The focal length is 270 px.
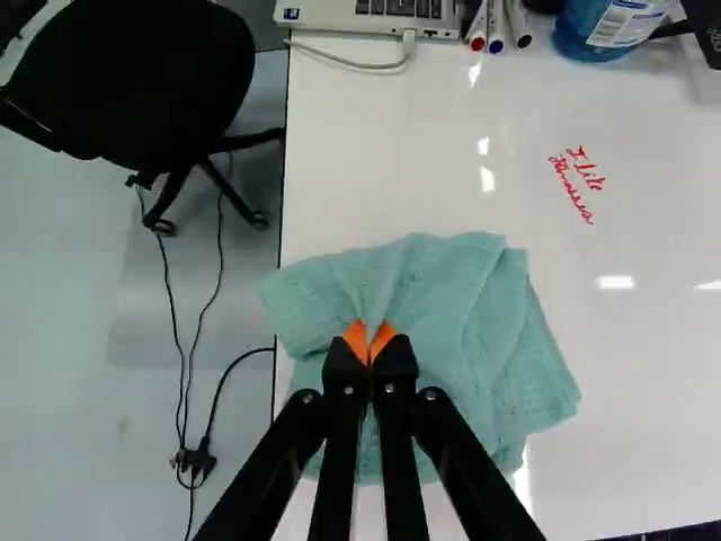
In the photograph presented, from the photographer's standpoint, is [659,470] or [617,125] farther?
[617,125]

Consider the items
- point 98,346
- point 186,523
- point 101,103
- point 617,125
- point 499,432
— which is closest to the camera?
point 499,432

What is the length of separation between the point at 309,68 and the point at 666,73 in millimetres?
442

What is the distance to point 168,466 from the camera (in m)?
0.917

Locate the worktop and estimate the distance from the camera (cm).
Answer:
(417, 159), 28.8 cm

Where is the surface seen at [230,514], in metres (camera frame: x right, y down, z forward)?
(-0.043, 0.072, 0.081)

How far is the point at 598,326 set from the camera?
9.82 inches

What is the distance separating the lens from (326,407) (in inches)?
4.88

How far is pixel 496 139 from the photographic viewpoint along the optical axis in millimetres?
294

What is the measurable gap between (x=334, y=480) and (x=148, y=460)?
4.128 ft

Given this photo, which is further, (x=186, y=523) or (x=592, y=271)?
(x=186, y=523)

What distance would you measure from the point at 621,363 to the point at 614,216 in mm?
146

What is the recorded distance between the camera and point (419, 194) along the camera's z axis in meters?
0.279

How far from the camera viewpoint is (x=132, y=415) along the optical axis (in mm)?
954

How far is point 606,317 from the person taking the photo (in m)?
0.251

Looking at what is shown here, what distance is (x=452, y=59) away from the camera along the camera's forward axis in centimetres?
31.8

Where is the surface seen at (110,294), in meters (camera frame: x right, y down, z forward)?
(-1.020, 0.057, 1.049)

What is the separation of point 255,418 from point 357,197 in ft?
3.155
